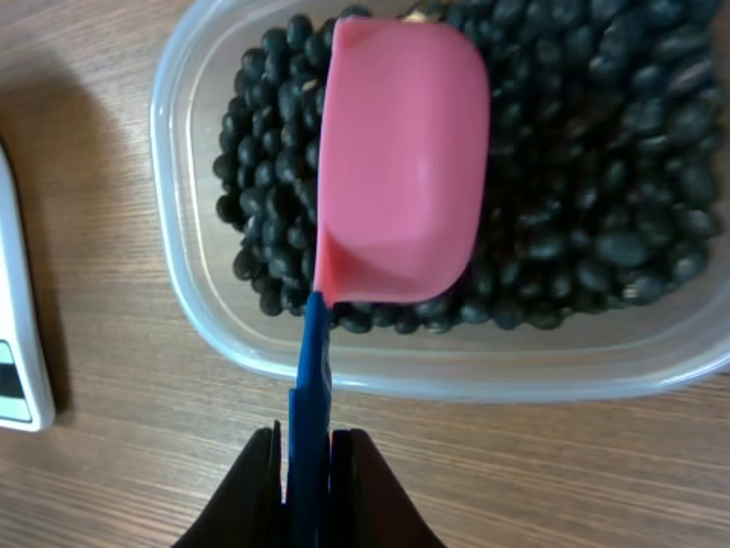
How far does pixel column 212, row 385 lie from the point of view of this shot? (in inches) Approximately 9.8 inches.
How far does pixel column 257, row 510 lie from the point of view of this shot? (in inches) Approximately 2.5 inches.
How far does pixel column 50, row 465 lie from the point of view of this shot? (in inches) Approximately 12.2 inches.
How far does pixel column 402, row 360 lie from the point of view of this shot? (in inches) Approximately 5.5 inches.
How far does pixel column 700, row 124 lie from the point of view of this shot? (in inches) Approximately 4.7 inches.
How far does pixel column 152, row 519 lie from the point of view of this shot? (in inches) Approximately 11.0 inches.
